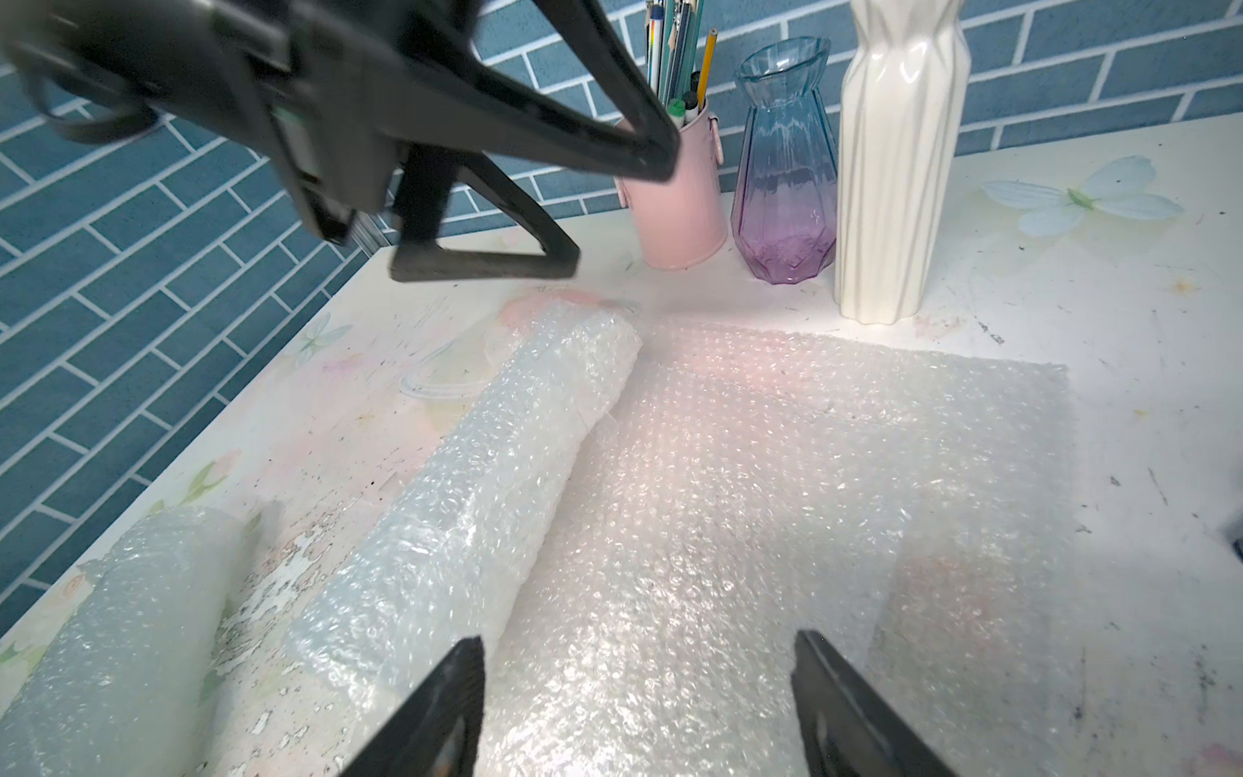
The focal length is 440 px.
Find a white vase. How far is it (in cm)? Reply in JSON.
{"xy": [893, 168], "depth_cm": 24.4}
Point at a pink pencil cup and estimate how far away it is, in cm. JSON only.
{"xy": [678, 201], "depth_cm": 39.9}
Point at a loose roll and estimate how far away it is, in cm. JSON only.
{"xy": [485, 485], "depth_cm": 23.4}
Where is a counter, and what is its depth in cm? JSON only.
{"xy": [1111, 304], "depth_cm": 27.6}
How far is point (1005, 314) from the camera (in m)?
0.30
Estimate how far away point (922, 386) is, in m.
0.28
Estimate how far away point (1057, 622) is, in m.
0.19
